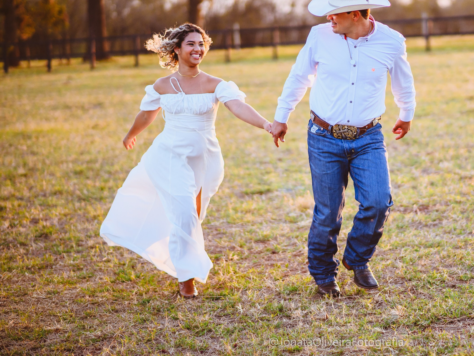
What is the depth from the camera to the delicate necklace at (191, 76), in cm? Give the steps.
Opposite edges: (177, 71), (201, 71)
True size across the view ≈ 13.4 cm
Size in pixels = 201 - 177 = 24 px
Focal length ≈ 1590 px
Depth = focal length · true size / size in pixels = 1590 · 13.4 / 24 = 887.8 cm
